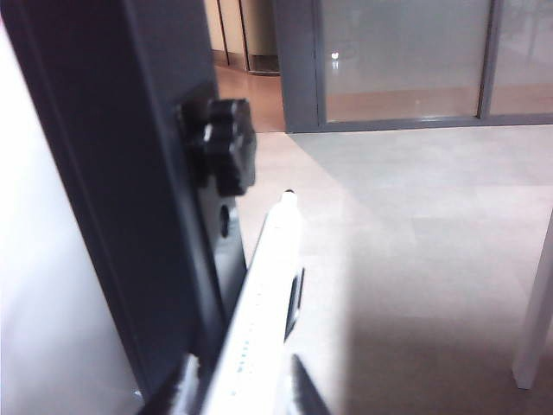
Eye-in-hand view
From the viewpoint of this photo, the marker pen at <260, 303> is 0.11 metres away.
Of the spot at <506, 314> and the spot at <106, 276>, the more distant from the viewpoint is the spot at <506, 314>.
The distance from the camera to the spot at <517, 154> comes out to 2.30 metres.
